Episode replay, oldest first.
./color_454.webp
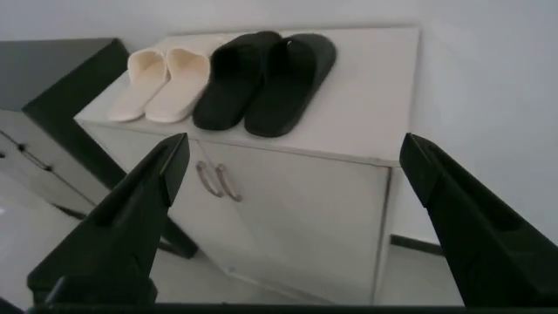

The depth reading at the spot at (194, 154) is 42.5 cm.
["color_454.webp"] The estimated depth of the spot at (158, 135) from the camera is 42.9 cm.
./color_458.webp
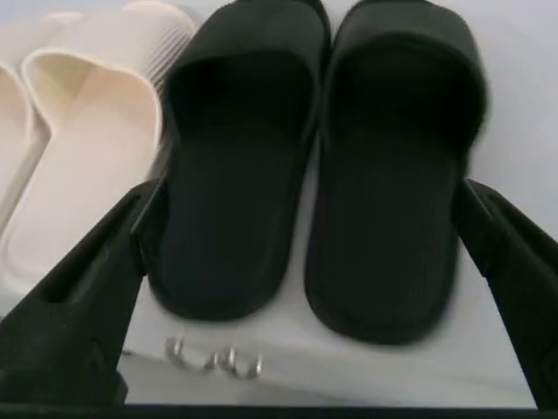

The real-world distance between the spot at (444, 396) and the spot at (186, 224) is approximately 18.0 cm.
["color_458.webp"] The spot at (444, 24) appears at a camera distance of 22.8 cm.
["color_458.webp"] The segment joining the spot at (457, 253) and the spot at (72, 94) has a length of 30.9 cm.
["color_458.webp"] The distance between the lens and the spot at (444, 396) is 20.0 cm.
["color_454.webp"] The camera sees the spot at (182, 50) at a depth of 45.7 cm.
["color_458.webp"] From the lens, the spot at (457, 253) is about 21.6 cm away.
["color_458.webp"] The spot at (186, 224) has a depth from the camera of 24.9 cm.
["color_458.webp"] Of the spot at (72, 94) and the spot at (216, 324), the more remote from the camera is the spot at (72, 94).
